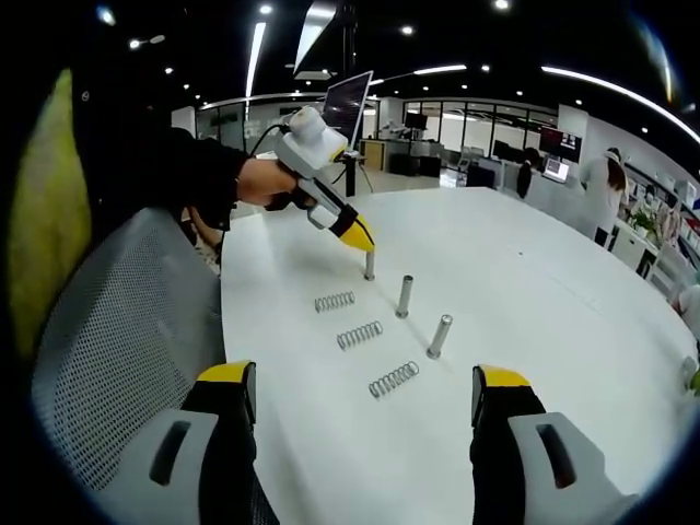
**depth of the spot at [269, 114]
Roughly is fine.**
182 in.

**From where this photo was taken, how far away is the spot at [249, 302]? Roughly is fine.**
It's roughly 12 in from the lens.

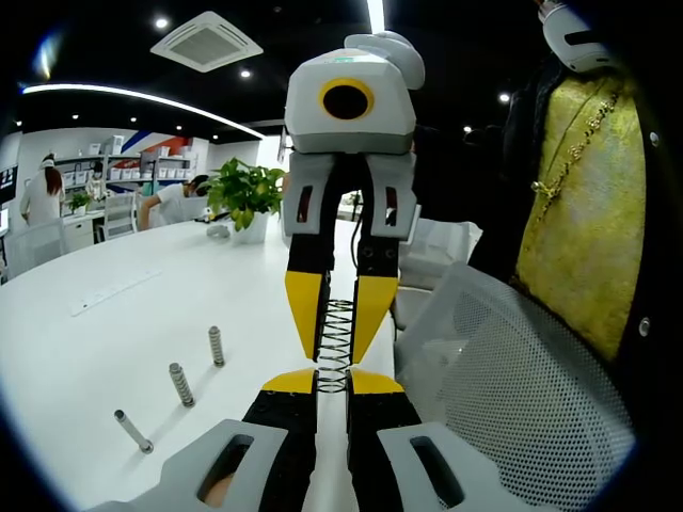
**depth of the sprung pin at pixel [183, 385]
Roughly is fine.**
6 in.

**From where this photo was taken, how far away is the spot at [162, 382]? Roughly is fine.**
It's roughly 7 in from the lens.

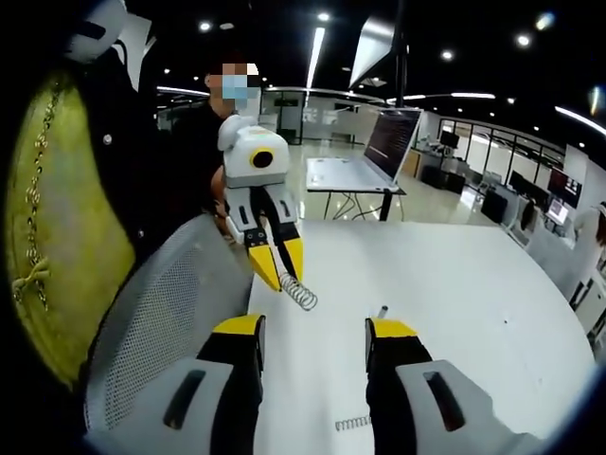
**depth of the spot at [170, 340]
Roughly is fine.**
7 in.

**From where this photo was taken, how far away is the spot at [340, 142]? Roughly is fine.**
It's roughly 210 in from the lens.

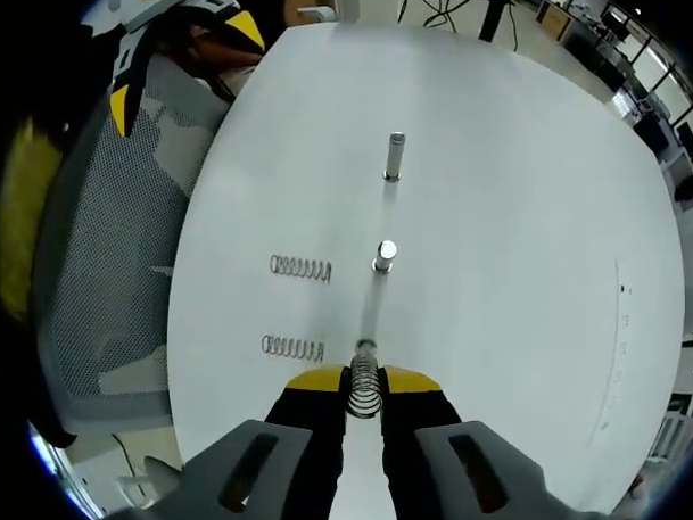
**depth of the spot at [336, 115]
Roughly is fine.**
9 in.

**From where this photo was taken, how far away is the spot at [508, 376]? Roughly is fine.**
It's roughly 7 in from the lens.

